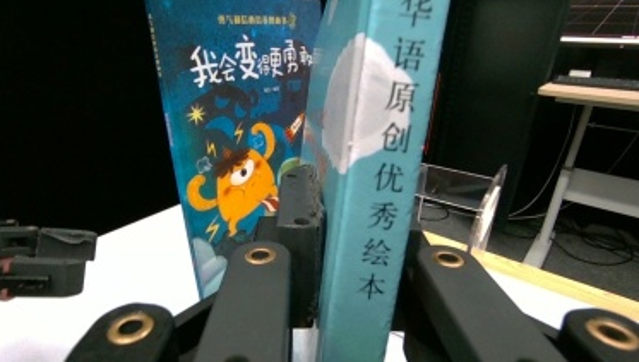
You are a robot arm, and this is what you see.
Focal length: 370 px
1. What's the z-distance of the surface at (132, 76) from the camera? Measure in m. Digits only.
1.014
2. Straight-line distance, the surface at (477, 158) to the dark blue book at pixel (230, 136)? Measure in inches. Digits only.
65.0
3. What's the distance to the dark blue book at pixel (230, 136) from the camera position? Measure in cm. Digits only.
36.9
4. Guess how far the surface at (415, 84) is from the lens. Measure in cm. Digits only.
6.1
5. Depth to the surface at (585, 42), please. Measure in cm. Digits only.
145.8
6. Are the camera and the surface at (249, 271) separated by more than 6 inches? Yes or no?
no
